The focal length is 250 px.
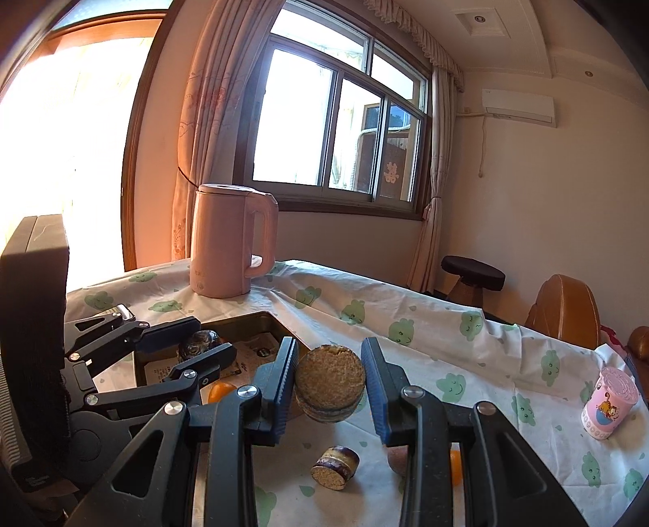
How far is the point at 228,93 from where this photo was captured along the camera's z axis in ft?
2.564

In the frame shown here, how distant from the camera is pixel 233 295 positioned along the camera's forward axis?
0.472 meters

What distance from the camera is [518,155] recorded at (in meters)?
1.604

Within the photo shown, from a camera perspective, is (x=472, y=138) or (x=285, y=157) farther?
(x=472, y=138)

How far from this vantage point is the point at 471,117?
184.3 centimetres

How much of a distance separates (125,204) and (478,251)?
106.43 inches

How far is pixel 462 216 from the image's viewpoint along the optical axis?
2188 mm

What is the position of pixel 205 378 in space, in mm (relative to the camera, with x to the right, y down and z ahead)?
(-72, 59, 127)

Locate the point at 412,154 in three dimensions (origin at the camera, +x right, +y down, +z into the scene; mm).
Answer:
(791, -1161, 2017)

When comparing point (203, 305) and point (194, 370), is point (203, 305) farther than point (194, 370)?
Yes

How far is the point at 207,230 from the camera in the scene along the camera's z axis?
1.373ft

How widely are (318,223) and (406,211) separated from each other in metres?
1.003

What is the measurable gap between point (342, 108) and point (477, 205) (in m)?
1.572

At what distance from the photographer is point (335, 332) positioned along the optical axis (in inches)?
15.42

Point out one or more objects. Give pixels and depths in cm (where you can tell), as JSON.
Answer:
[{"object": "pink cup", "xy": [609, 403]}, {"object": "tin", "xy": [264, 320], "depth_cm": 34.4}, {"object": "cork stopper", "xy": [329, 381], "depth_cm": 10.2}]

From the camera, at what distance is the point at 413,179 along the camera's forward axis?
208.9 centimetres

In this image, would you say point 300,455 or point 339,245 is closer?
point 300,455

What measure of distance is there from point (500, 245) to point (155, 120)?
2.688 meters
